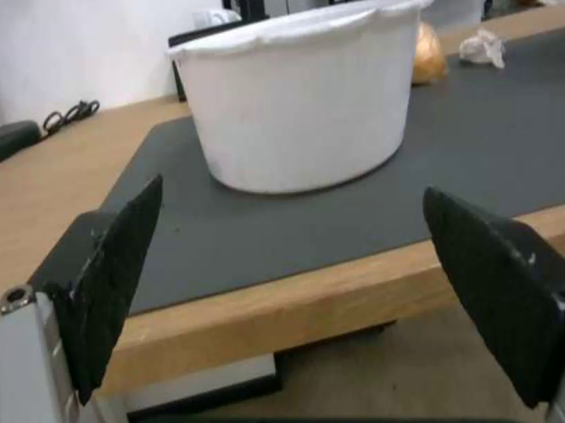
Depth to the surface at column 279, row 366, please. Answer in cm.
Somewhere near 117.1 cm.

Tell me: the surface at column 354, row 190 or the surface at column 370, row 342, which is nearer the camera?
The surface at column 354, row 190 sits closer.

Between the surface at column 549, row 287 and the surface at column 152, row 145, how much farther out is the latter in cm?
Roughly 37.8 cm.

The surface at column 251, row 95 nearer to the lens than the surface at column 127, row 257? True or false?
False

Tell me how far it is between the surface at column 279, row 366 and the surface at column 354, row 190. Answer in cm.
Estimated: 98.9 cm.

